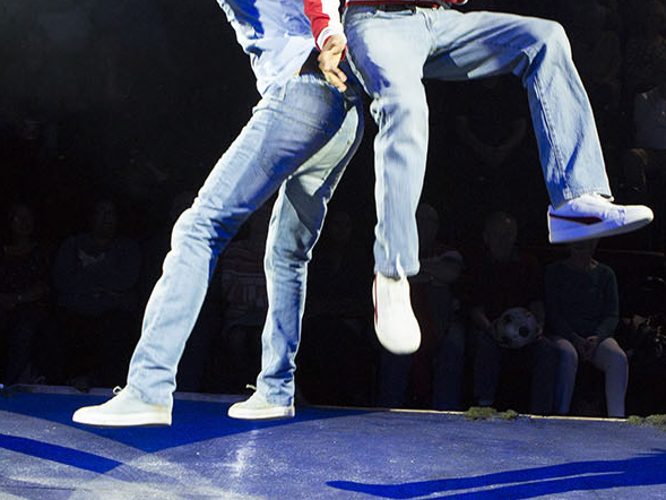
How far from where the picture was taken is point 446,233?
19.4 ft

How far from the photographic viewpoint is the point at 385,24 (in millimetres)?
3357

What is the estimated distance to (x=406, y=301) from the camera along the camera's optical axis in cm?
336

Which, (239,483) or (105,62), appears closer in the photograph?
(239,483)

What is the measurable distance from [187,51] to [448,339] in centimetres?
296

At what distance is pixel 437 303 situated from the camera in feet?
16.7

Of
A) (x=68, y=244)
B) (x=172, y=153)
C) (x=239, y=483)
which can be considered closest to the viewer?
(x=239, y=483)

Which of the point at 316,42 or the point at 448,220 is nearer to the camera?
the point at 316,42

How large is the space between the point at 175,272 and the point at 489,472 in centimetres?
120

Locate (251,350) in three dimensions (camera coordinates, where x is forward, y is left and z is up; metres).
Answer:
(5.20, 0.37, -0.45)

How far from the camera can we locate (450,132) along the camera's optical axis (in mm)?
6370

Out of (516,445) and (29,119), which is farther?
(29,119)

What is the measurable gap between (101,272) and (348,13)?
2.33 m

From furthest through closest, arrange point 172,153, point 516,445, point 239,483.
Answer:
point 172,153
point 516,445
point 239,483

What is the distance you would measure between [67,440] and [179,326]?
53 cm

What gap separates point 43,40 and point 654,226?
381cm

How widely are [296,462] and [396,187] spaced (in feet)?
2.81

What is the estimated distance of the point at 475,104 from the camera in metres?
6.41

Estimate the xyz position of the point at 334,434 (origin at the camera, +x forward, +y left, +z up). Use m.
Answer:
(3.46, 0.00, -0.56)

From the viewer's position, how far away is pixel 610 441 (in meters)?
3.50

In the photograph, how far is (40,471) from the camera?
111 inches

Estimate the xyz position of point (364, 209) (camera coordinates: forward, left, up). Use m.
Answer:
(6.02, -0.17, 0.22)

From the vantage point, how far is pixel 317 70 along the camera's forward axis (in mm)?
3618
